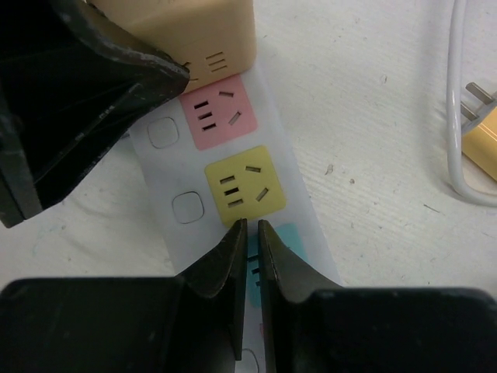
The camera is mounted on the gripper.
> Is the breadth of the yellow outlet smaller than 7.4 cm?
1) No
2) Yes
2)
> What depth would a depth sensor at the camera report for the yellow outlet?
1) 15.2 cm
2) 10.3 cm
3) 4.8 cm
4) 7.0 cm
1)
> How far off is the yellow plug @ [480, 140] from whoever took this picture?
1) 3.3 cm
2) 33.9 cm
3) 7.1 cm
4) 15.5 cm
4)
